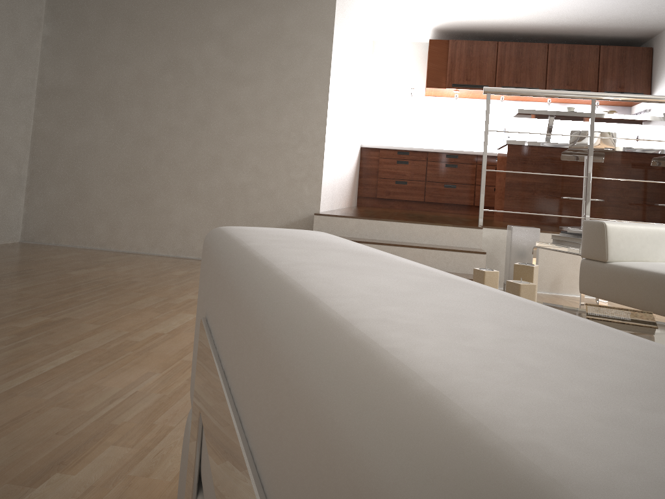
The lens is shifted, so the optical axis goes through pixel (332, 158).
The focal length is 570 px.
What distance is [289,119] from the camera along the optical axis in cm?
449

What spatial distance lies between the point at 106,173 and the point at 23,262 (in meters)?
1.09

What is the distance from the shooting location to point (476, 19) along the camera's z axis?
6.81 m

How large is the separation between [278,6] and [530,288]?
134 inches

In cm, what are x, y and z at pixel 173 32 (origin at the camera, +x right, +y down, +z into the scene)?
(-131, -103, 467)

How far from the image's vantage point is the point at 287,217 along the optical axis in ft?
14.6

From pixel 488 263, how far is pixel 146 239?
2685mm

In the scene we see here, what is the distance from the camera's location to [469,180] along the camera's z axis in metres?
7.16

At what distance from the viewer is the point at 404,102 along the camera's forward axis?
798 centimetres

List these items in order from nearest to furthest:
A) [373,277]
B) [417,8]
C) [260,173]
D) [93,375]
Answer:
[373,277] → [93,375] → [260,173] → [417,8]

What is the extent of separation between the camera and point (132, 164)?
15.2 ft

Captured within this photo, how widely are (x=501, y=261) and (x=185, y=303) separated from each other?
2.38m

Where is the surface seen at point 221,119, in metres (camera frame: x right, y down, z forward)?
(-0.89, -0.31, 4.56)

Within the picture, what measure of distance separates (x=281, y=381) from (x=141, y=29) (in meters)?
4.88

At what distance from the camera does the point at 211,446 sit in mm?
376

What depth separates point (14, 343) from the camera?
2022mm

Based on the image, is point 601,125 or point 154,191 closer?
point 154,191

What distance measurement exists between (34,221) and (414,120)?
495 cm

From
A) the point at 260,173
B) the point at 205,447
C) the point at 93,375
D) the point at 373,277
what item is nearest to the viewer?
the point at 373,277

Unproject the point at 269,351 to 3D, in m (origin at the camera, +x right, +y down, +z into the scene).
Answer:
(-0.03, 0.09, 0.26)

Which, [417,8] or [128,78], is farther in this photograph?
[417,8]

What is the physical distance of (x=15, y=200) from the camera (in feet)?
15.2

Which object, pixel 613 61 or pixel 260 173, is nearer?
pixel 260 173
